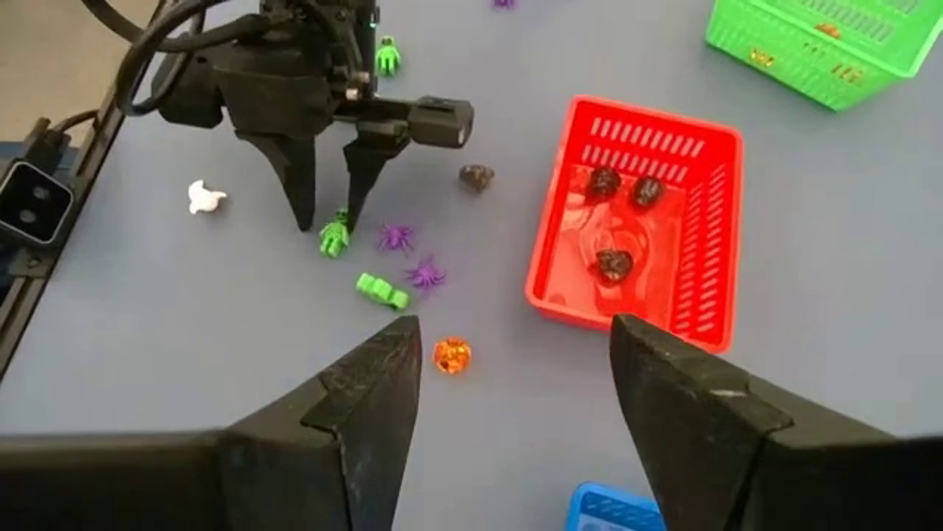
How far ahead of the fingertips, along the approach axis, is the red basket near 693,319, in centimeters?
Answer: 16.5 centimeters.
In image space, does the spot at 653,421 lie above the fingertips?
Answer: No.
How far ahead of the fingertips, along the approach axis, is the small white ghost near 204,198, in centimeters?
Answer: 23.9 centimeters.
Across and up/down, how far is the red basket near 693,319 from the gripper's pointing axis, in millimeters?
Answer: Right by 126 millimeters / down by 78 millimeters.
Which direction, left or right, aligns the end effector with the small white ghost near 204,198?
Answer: Left.
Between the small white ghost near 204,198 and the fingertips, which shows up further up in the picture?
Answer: The small white ghost near 204,198.
